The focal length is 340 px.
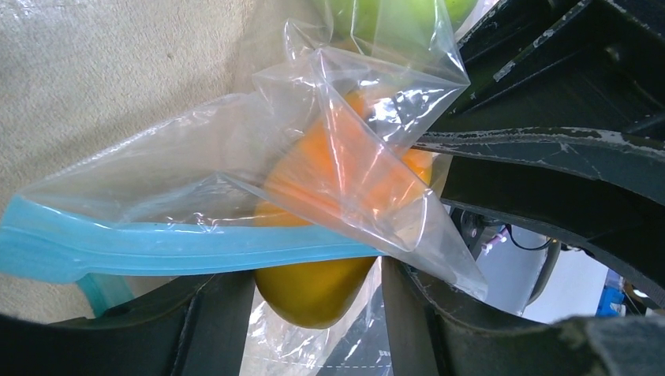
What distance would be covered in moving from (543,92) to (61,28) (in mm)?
142

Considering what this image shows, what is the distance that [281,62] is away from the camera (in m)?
0.141

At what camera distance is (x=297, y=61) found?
0.140 meters

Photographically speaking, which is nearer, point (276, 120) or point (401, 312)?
point (401, 312)

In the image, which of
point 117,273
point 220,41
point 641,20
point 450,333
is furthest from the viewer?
point 220,41

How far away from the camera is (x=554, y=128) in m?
0.090

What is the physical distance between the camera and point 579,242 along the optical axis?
0.400ft

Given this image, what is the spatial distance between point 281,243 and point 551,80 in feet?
0.329

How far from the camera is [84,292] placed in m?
0.111

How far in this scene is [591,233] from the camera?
118 millimetres

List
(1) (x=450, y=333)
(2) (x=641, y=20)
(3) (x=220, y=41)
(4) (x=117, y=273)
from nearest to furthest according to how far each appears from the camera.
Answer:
(1) (x=450, y=333) < (2) (x=641, y=20) < (4) (x=117, y=273) < (3) (x=220, y=41)

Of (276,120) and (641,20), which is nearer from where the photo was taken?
(641,20)

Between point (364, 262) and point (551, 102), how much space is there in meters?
0.081

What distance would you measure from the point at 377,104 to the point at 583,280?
9.449 feet

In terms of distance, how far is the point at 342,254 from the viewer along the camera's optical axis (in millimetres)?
116

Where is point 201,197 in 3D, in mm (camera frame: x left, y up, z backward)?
(49, -4, -128)

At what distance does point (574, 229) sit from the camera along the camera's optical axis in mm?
121

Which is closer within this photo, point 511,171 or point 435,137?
point 435,137

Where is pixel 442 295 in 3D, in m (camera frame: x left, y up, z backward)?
(-0.027, -0.027, -0.083)

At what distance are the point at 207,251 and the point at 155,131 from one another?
0.047 meters

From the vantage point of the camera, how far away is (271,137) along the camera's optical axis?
0.131m

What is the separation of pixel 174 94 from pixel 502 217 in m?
0.136

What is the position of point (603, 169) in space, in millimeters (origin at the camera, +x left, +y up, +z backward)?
(-68, 5, -84)
